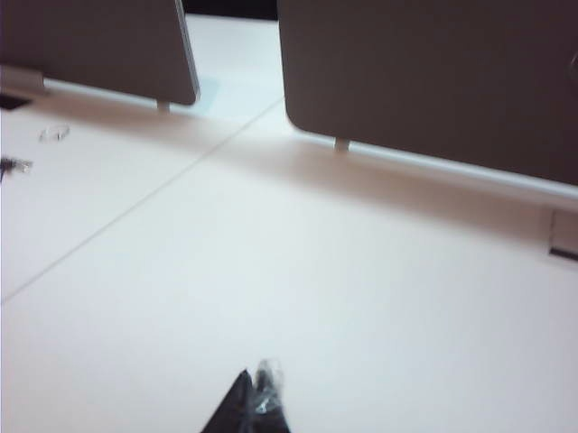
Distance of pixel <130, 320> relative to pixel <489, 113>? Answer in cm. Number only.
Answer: 49.7
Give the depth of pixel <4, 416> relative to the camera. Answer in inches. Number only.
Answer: 13.9
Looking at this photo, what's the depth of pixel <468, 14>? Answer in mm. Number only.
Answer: 480
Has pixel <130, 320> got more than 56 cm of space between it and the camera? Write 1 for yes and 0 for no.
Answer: 0
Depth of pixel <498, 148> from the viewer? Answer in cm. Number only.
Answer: 55.4
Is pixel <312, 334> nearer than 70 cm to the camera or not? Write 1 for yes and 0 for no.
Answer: 1
